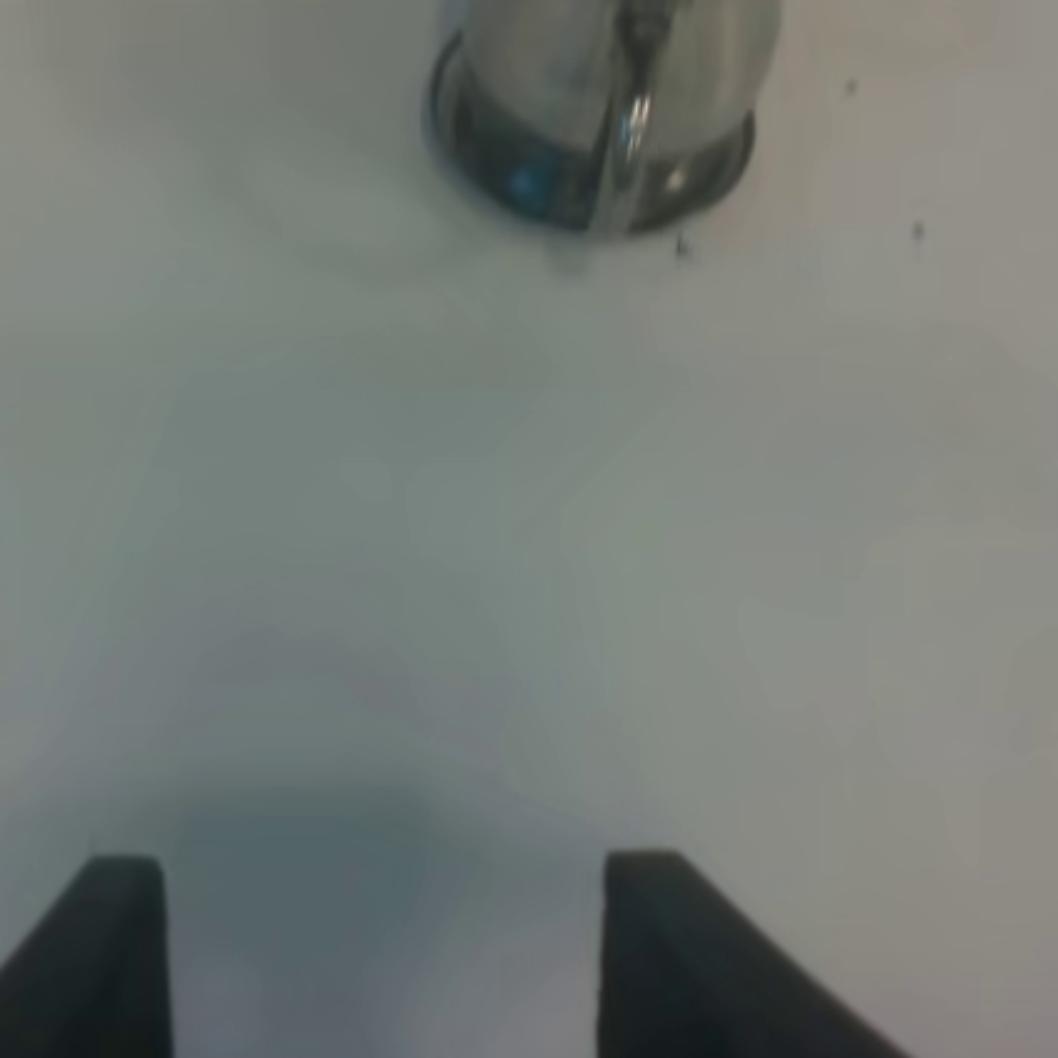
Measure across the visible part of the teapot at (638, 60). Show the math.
True size ≈ 8.2 cm
Opposite edges: (458, 19), (762, 89)
Size in the image = sqrt((762 - 458)^2 + (89 - 19)^2) = 312 px
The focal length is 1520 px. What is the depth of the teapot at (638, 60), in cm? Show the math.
Distance from the camera = focal length * true size / size in the image = 1520 * 8.2 / 312 = 39.9 cm
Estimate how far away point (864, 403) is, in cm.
40.0
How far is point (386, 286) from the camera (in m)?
0.411
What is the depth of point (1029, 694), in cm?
36.5
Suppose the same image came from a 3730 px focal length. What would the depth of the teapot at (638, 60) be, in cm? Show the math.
Distance from the camera = focal length * true size / size in the image = 3730 * 8.2 / 312 = 98.0 cm
